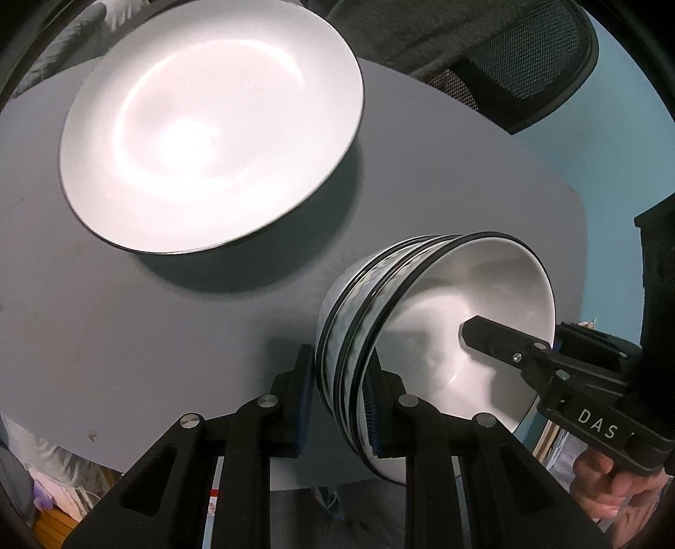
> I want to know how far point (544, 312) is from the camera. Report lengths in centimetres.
9.8
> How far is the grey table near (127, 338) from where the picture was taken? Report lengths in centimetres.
13.4
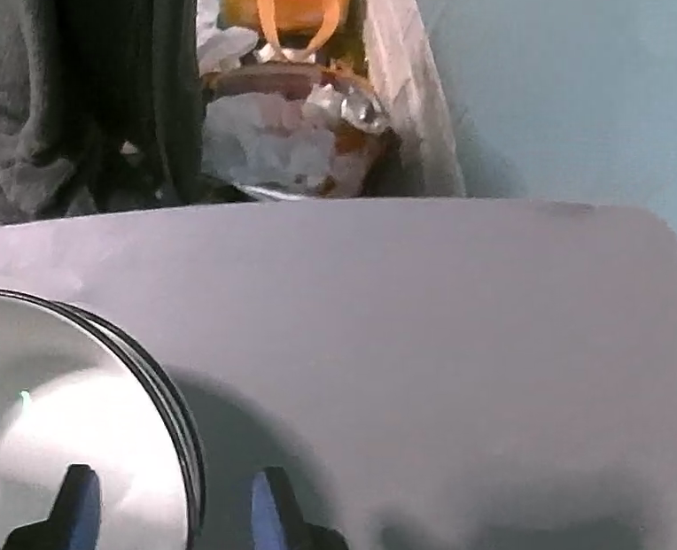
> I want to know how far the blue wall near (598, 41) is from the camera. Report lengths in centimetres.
27.3
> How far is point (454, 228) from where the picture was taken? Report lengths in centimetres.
21.2
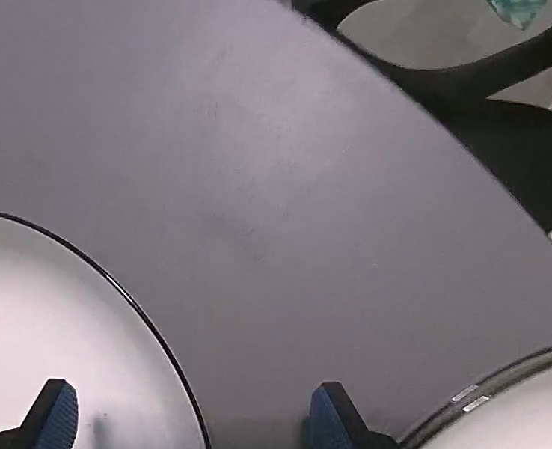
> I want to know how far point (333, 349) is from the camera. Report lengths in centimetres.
14.0
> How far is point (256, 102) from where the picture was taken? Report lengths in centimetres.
15.4
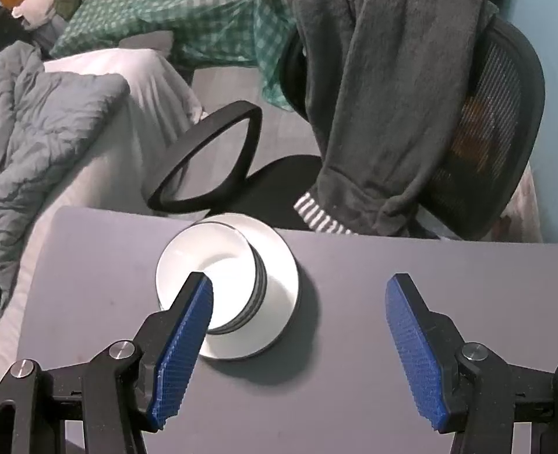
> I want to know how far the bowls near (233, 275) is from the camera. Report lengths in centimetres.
33.4
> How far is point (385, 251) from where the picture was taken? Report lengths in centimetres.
42.6
